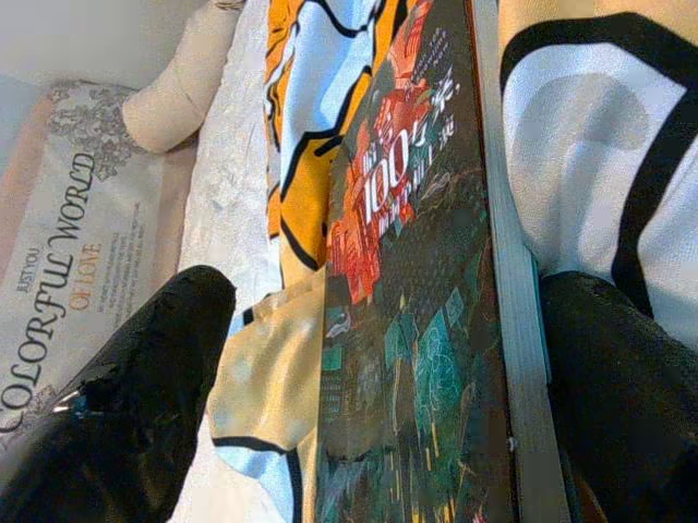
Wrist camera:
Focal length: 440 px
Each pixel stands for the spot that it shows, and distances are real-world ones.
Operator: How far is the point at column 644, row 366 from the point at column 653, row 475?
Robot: 1.5 cm.
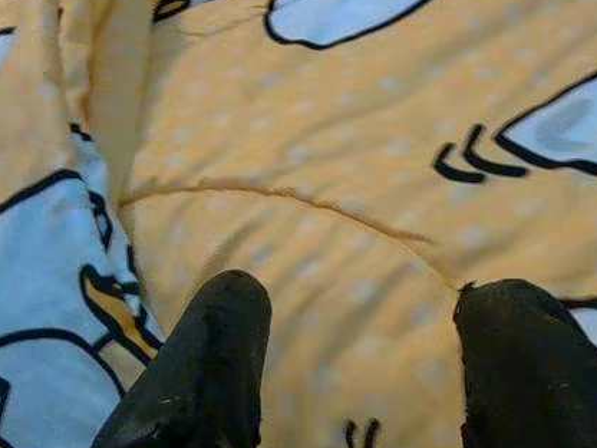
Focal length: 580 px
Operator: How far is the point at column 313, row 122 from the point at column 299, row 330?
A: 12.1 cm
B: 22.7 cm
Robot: A
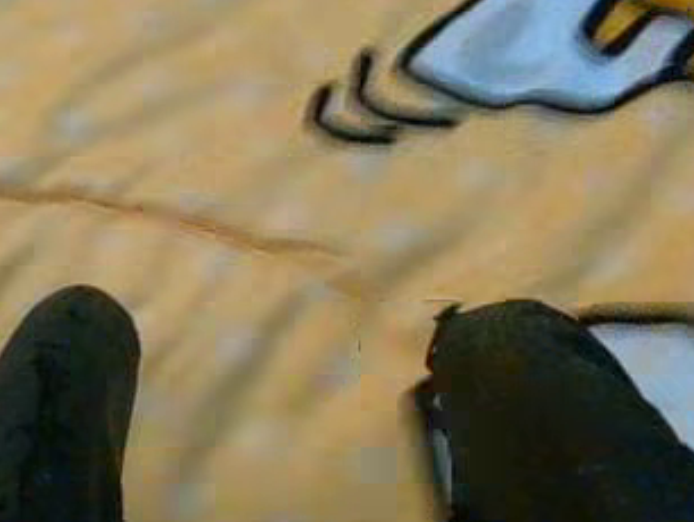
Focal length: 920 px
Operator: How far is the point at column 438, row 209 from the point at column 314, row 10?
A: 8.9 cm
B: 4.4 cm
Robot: A
